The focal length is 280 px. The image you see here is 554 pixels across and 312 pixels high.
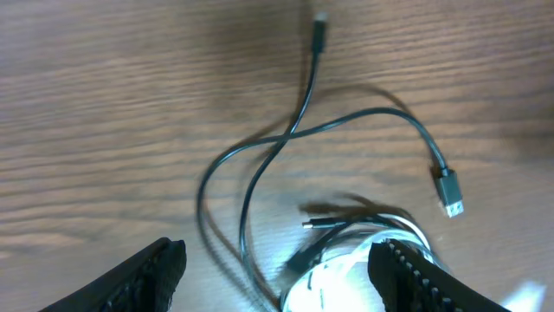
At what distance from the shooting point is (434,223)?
23.4cm

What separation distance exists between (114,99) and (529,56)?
1.113 feet

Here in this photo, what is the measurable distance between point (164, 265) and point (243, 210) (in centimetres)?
14.0

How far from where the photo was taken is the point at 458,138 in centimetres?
23.1

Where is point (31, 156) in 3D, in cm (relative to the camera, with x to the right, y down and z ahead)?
(-20.0, 0.0, 22.5)

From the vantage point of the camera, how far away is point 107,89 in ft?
0.734

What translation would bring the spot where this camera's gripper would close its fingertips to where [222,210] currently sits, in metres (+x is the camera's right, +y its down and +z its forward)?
(-0.045, 0.010, 0.135)

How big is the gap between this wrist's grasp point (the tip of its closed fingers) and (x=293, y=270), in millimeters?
152

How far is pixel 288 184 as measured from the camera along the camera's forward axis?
0.755ft

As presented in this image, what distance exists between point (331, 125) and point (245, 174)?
0.262 feet

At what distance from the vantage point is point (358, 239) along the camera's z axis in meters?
0.231

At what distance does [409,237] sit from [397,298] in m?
0.158

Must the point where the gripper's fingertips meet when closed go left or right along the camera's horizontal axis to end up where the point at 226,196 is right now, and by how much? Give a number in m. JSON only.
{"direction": "left", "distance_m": 0.042}

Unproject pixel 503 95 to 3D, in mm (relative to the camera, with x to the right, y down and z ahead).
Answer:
(185, -50, 230)

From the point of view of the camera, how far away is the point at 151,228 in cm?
23.0

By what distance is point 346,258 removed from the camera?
8.86 inches

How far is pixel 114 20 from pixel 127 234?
0.172 meters

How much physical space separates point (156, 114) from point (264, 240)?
135mm

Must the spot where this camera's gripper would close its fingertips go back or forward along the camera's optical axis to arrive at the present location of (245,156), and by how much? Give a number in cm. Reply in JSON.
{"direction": "forward", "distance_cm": 13.3}

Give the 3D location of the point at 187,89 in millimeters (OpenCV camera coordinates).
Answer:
(-73, -53, 225)

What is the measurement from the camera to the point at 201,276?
0.233 metres

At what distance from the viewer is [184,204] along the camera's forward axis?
229mm
